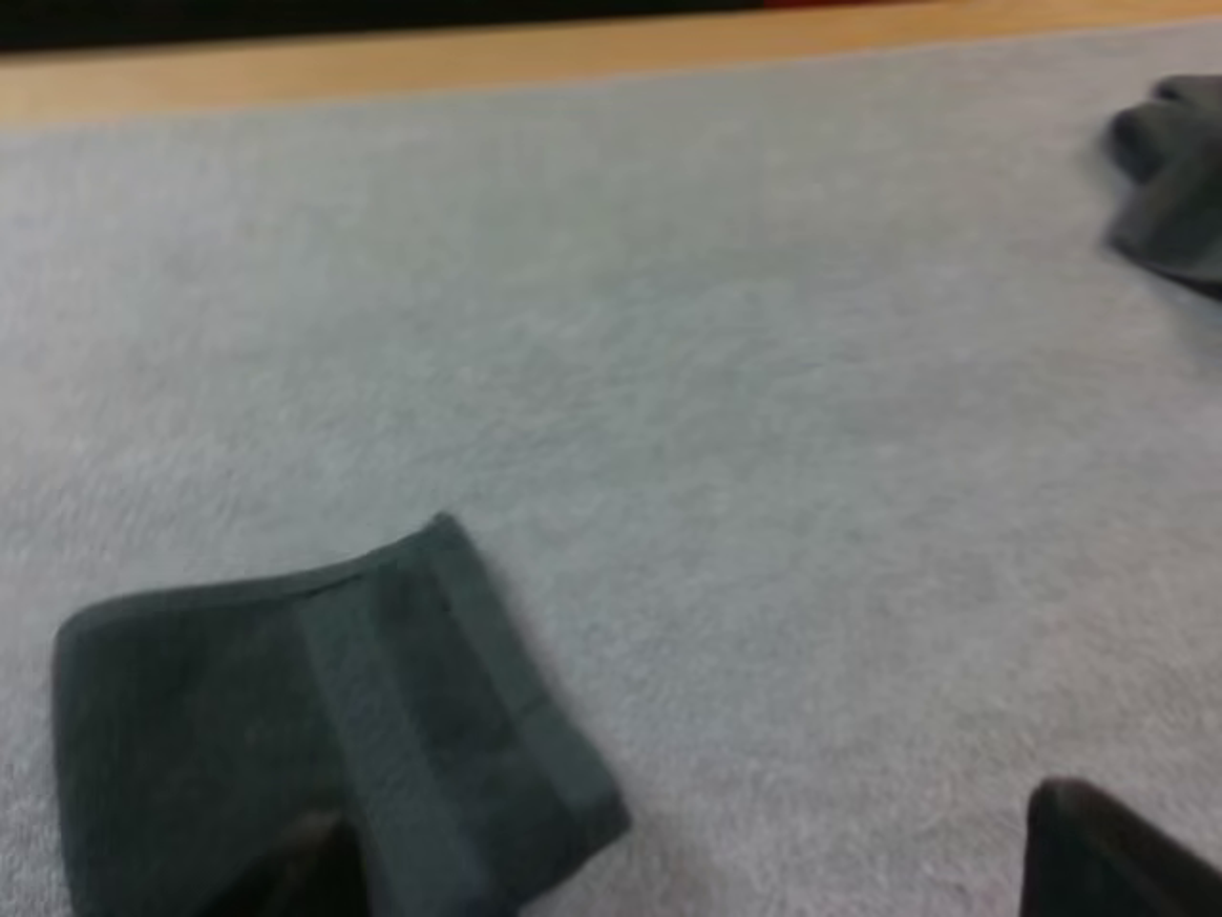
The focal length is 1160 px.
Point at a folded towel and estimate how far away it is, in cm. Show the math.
Location: (327, 726)
Edges: (60, 821), (556, 695)
Span in the image = √((556 - 60)² + (821 - 695)²) = 512 px
Physical span ≈ 15.4 cm
Distance = focal length · physical span / span in the image = 1160 · 15.4 / 512 = 34.9 cm
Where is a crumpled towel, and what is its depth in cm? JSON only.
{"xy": [1169, 172], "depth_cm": 52.3}
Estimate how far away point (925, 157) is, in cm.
53.0
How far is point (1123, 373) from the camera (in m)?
0.49
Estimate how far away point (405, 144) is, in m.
0.49
